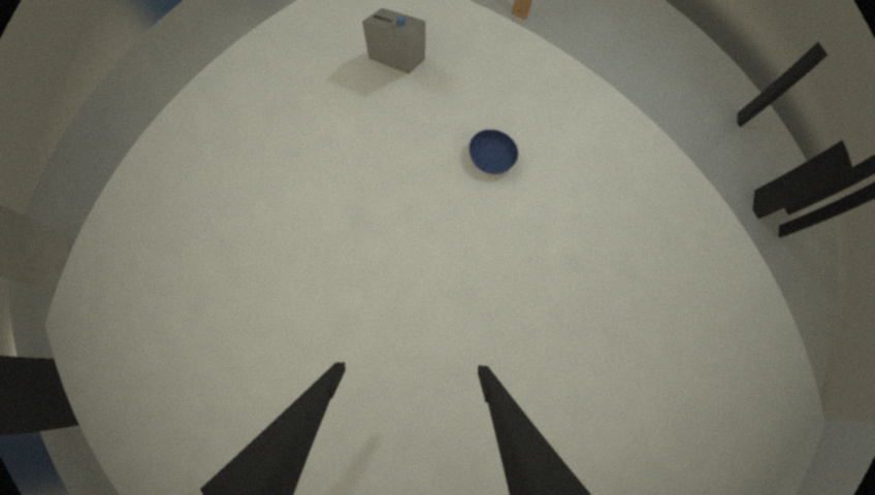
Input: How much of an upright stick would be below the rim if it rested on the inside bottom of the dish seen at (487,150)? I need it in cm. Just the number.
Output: 0.8
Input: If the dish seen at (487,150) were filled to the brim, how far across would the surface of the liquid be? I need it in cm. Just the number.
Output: 4.9
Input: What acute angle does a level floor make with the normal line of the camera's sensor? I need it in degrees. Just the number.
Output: 76
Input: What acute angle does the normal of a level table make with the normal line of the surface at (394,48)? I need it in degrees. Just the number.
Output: 90
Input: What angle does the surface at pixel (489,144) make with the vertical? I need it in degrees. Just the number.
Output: 90
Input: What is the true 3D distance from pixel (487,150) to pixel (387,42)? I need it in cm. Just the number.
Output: 17.3
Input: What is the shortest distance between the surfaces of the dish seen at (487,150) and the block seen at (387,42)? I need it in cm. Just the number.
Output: 12.3
